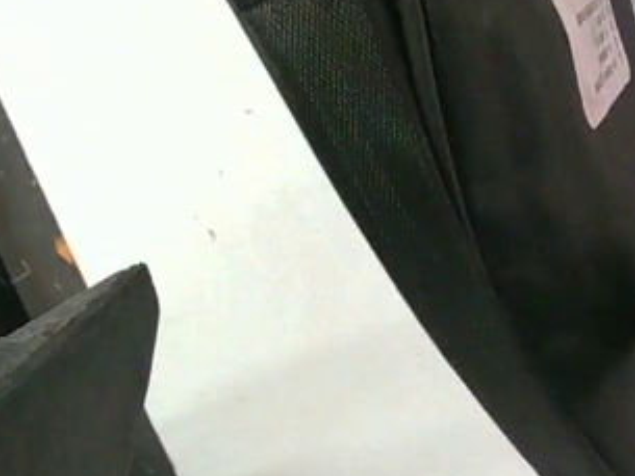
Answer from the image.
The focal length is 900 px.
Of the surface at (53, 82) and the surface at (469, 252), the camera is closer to the surface at (469, 252).
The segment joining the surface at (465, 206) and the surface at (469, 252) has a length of 0.007 m.
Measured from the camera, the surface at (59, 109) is 0.367 m away.
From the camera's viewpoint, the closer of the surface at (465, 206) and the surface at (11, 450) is the surface at (11, 450).
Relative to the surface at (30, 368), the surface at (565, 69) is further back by 0.040 m.
